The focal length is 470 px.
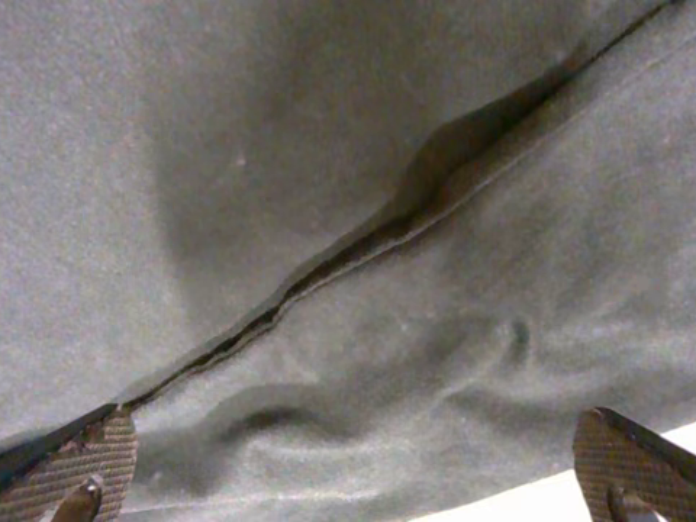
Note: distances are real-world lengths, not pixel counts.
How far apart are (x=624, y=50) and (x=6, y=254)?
188 millimetres

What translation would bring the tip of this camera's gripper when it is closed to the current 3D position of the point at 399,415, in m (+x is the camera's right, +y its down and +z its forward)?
(0.020, 0.028, 0.097)

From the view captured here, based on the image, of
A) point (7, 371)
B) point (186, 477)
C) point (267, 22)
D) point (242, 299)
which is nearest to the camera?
point (267, 22)

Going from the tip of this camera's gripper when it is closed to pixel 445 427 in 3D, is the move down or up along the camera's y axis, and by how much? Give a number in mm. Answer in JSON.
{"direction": "down", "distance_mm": 35}

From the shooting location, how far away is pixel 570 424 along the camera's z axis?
0.193 meters

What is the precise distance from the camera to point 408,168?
132 millimetres

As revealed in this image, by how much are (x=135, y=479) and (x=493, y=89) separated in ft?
0.736

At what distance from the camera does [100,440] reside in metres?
0.084

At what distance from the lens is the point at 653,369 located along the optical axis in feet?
0.572

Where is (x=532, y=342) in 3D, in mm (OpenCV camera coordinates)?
(66, 29, 168)

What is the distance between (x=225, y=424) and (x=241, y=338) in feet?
0.165

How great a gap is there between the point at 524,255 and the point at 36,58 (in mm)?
145

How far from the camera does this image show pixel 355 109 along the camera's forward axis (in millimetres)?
123

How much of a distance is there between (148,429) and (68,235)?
9.6cm

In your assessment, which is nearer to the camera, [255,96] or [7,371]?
[255,96]

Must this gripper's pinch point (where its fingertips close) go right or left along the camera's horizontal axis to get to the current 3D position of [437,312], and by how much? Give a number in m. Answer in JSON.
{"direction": "right", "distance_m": 0.029}

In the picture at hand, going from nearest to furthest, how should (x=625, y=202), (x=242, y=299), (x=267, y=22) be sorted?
1. (x=267, y=22)
2. (x=625, y=202)
3. (x=242, y=299)

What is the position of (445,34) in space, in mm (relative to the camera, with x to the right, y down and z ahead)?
(24, -55, 112)

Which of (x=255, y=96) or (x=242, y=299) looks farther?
(x=242, y=299)

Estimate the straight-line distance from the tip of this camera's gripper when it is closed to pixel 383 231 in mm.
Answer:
66

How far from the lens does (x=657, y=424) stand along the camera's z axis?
192 mm

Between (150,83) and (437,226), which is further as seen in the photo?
(437,226)

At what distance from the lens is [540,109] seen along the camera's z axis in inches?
4.78

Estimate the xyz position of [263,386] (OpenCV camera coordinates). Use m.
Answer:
(-0.033, 0.049, 0.183)

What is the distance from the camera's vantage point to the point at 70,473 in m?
0.075

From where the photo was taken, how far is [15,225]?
14.5 centimetres

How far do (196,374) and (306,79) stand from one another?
11.8cm
